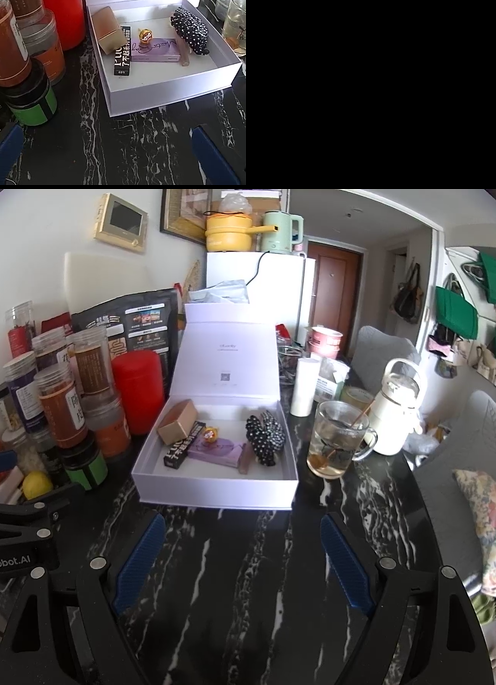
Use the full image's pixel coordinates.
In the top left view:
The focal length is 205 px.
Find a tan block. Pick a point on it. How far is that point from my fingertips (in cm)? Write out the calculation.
Where the fingertips would meet: at (105, 118), depth ~ 13.1 cm
Tan block: at (108, 32), depth ~ 34.2 cm
Ahead = object depth - fingertip depth = 34.2 - 13.1 = 21.1 cm
Right of the fingertips ~ 0.6 cm
Down from the fingertips ~ -8.9 cm
Total distance = sqrt(ahead**2 + right**2 + down**2) = sqrt(21.1**2 + 0.6**2 + (-8.9)**2) = 22.9 cm
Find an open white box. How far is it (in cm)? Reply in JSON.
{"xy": [174, 86], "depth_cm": 27.3}
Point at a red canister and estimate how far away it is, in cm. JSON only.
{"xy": [60, 5], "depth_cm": 32.5}
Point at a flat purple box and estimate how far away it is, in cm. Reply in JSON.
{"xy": [155, 50], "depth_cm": 36.1}
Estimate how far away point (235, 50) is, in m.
0.359
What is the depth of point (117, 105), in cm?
27.9
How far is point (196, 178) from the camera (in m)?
0.218
